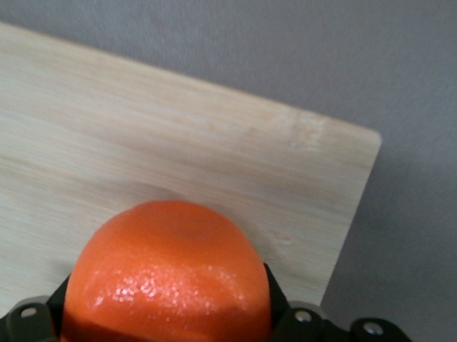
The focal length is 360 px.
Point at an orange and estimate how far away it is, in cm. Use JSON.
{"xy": [168, 288], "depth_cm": 10.9}
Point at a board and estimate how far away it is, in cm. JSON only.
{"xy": [36, 134], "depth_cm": 15.9}
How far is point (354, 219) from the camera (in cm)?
16.9
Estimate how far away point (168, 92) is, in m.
0.15
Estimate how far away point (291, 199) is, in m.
0.15
